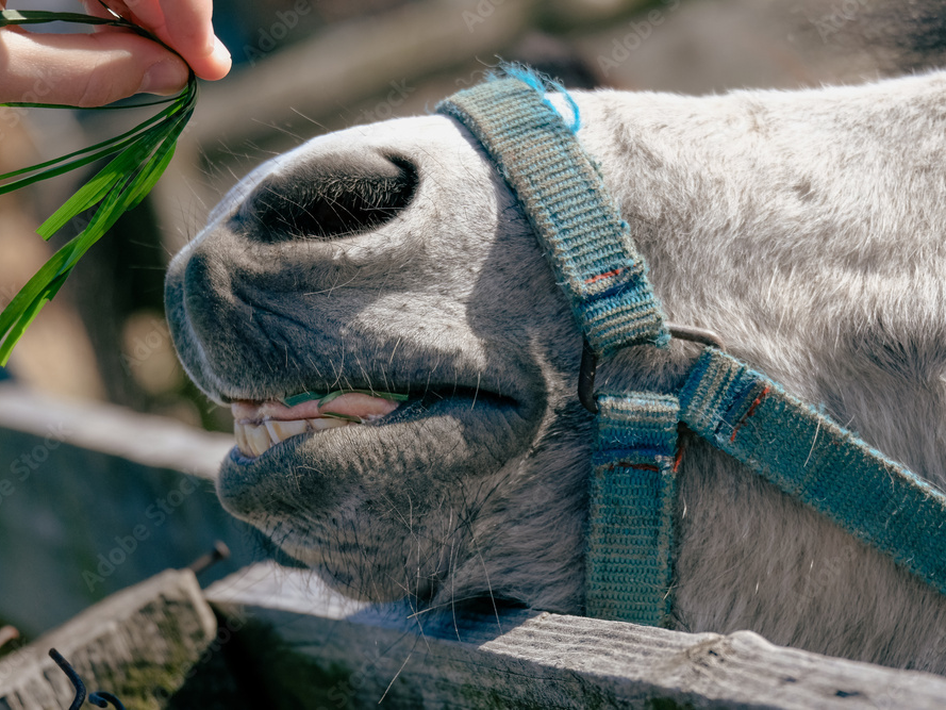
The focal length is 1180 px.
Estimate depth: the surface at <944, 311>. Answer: about 36.3 centimeters
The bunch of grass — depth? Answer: about 38.7 centimeters
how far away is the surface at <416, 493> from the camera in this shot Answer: about 37.5 centimeters
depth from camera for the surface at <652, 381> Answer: about 37.4 centimeters
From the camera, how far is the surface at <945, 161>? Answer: about 37.7 centimeters
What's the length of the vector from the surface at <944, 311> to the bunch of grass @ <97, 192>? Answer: about 27.1 centimeters
